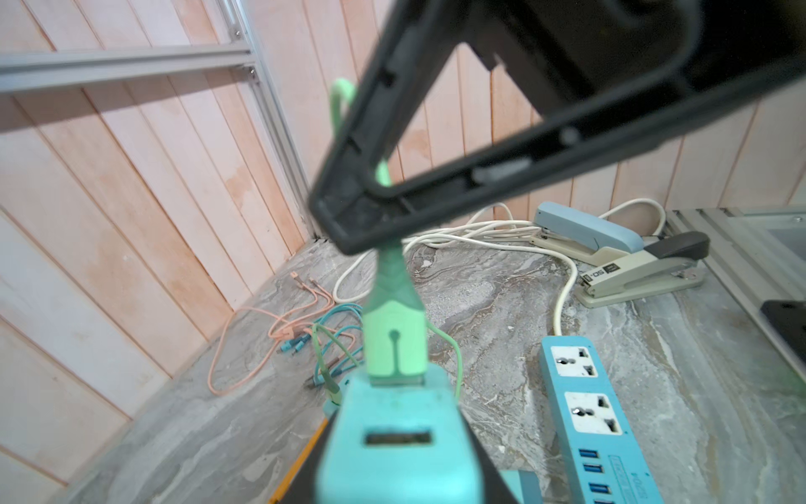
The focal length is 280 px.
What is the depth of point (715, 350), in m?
0.291
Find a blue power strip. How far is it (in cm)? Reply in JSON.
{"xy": [605, 464], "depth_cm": 21.2}
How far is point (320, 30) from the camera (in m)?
0.502
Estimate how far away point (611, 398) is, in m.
0.247
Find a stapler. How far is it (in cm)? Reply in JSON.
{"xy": [659, 270], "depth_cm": 33.7}
